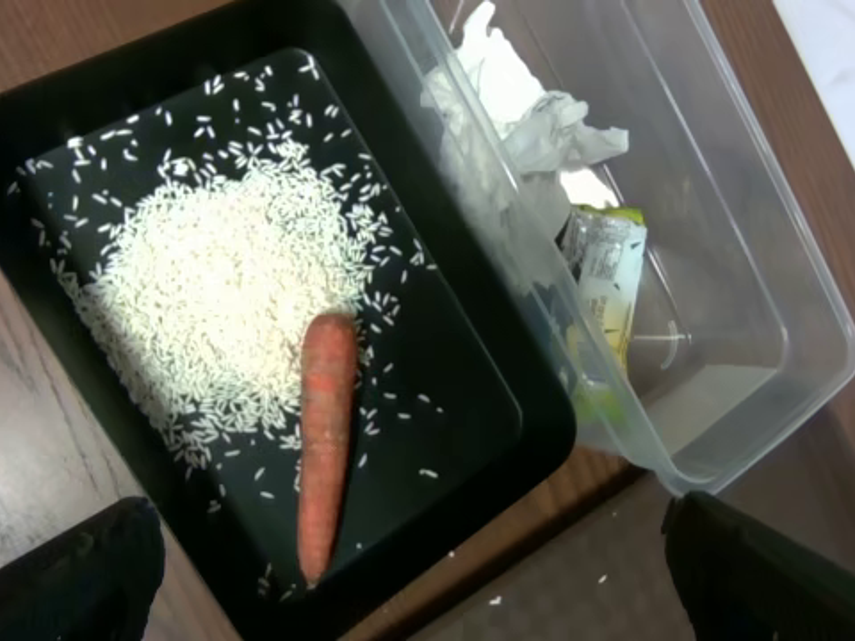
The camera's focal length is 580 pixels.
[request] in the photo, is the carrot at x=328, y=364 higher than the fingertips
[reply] Yes.
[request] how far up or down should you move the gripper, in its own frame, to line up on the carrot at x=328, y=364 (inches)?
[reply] 2.6 in down.
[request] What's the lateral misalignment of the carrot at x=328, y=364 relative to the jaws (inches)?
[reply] 1.5 in to the left.
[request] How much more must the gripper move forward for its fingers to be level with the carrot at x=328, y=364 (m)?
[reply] 0.165 m.
